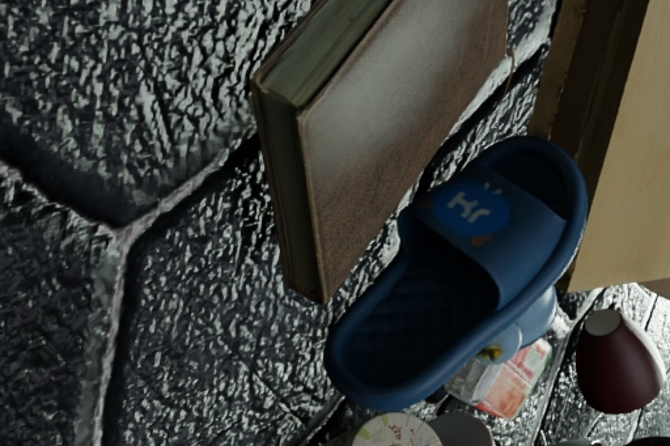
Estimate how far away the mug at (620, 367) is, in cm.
118.6
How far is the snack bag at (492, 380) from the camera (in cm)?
96.8
